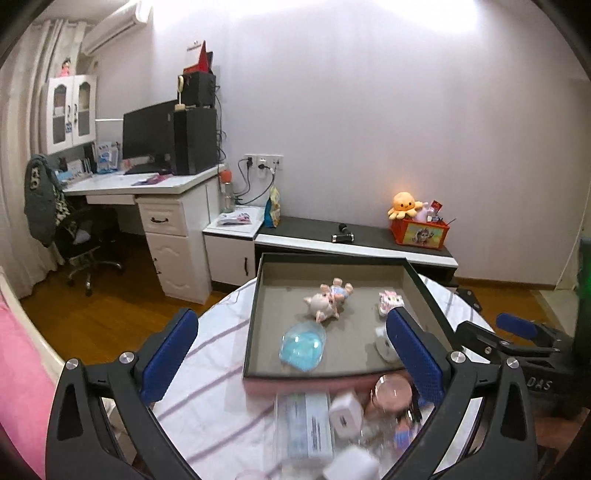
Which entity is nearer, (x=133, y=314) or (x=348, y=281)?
(x=348, y=281)

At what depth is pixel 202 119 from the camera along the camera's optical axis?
3.432 ft

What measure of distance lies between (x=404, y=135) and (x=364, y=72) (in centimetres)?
44.4

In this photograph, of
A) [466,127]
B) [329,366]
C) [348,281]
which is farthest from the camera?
[466,127]

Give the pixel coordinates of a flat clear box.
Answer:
(305, 425)

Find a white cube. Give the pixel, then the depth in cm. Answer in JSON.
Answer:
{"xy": [345, 412], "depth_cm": 17.3}

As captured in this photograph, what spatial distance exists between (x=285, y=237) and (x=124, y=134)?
1406mm

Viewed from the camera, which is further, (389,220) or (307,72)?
(389,220)

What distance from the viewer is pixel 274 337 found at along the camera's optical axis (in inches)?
12.05

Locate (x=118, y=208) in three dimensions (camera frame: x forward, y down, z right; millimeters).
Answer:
(1689, -332, -1624)

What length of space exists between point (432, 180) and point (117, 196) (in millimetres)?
1896

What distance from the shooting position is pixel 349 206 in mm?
1394

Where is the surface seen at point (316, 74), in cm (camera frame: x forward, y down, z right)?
(104.2, -96.9, 15.0)

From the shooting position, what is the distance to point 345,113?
113.2 centimetres

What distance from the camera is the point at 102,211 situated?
4.184ft

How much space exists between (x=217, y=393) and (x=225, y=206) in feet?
4.177

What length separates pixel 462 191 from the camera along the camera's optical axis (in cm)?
119.1

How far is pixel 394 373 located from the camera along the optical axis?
208 mm

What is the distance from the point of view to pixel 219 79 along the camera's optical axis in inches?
43.82
